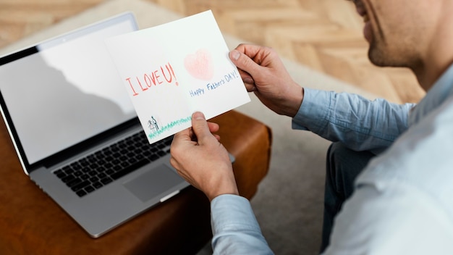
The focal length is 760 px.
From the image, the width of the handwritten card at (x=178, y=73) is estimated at 0.21 m.
